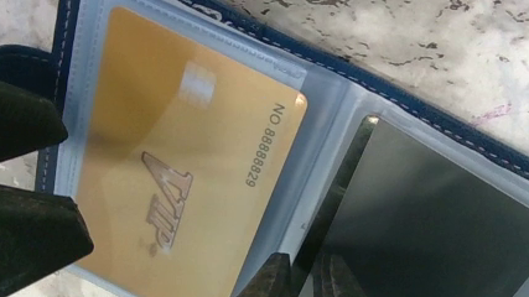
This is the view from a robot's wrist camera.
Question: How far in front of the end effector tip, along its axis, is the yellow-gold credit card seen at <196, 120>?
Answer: Approximately 0.9 in

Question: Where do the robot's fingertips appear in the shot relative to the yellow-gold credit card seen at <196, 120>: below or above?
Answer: Below

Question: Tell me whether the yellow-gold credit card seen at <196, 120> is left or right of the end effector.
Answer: Left

